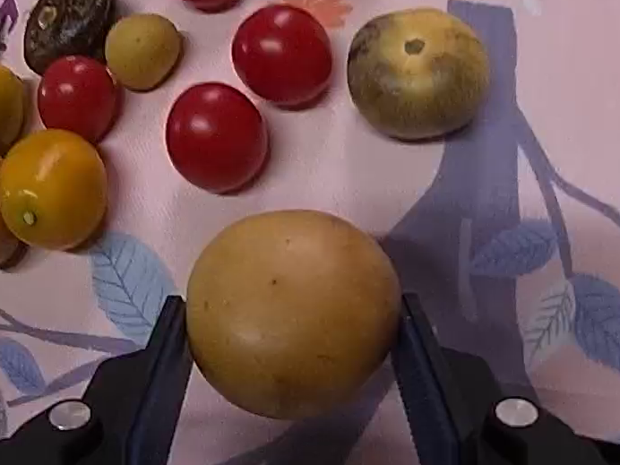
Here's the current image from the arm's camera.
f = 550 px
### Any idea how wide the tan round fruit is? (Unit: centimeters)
4.1 centimetres

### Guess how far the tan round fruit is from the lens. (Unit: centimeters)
9.4 centimetres

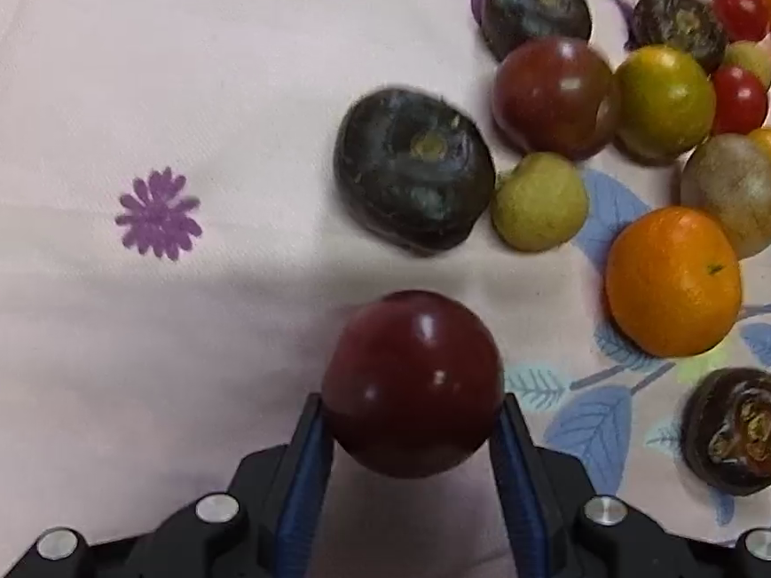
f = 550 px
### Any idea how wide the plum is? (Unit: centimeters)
3.3 centimetres

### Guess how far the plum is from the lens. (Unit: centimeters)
9.4 centimetres

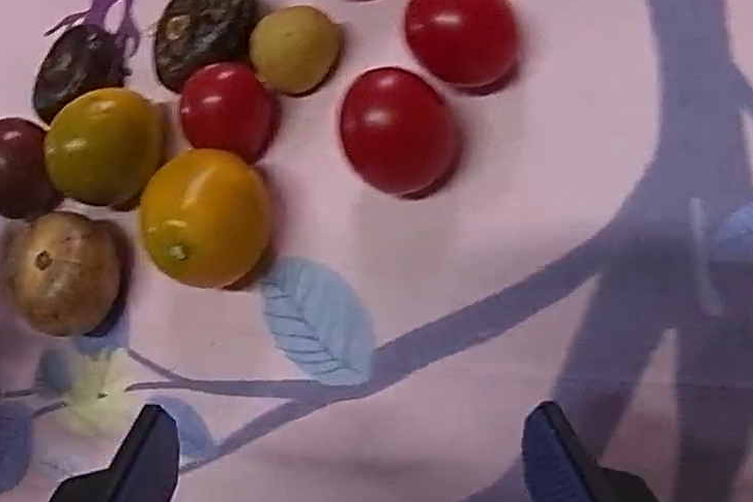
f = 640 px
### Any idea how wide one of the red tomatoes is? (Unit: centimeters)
3.4 centimetres

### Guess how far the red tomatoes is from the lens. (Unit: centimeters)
15.2 centimetres

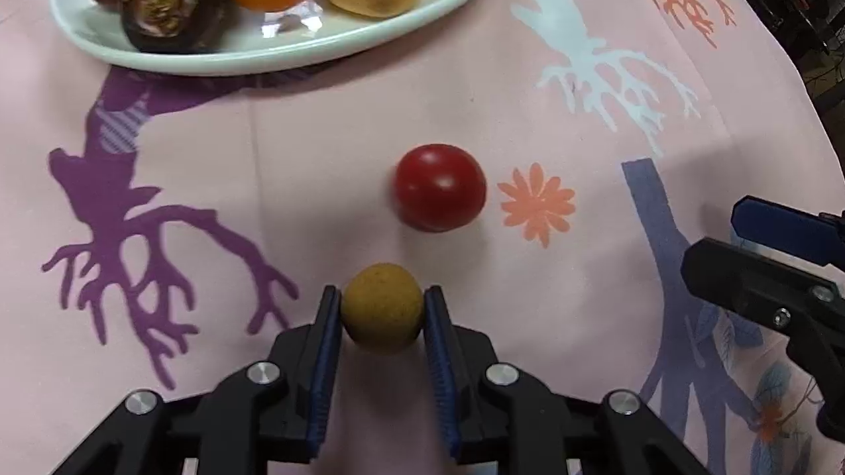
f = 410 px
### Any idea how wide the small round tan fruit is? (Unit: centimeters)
2.3 centimetres

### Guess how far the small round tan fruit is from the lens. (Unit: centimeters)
10.9 centimetres

